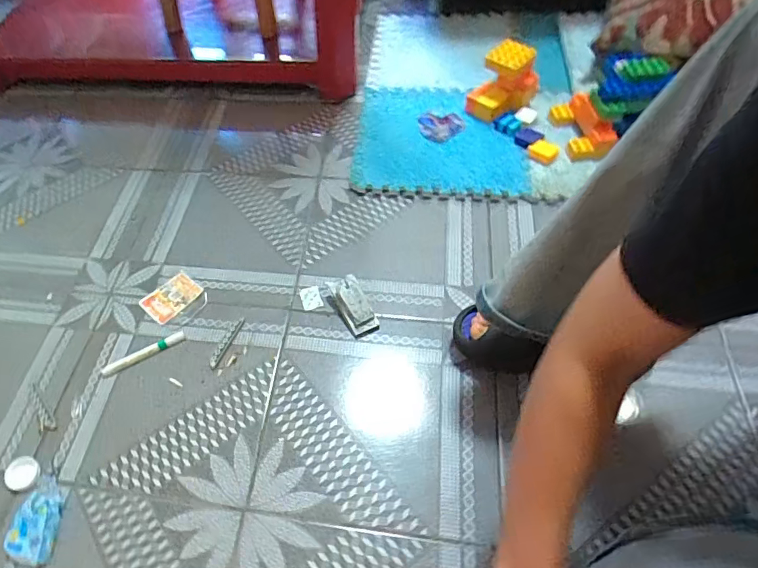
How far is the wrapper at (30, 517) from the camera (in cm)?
56.9
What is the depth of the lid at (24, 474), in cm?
61.0
